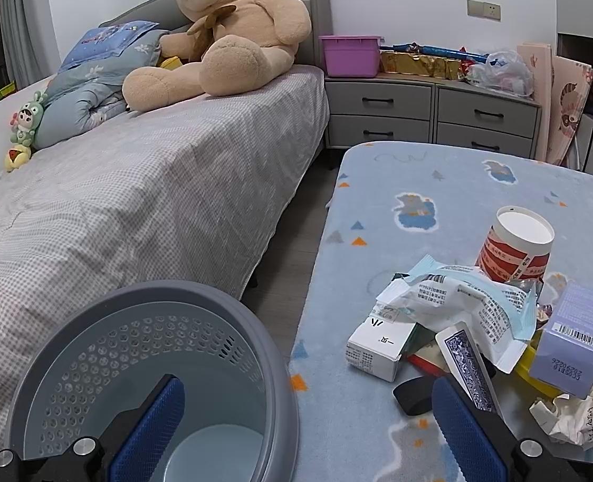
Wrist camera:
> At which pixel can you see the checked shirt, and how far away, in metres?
I'd need a view that shows the checked shirt, and this one doesn't.
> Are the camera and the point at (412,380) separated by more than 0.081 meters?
yes
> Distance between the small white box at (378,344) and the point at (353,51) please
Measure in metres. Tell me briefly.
1.283 meters or so.
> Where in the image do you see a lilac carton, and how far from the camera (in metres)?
(574,339), 0.122 meters
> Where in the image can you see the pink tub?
(351,54)
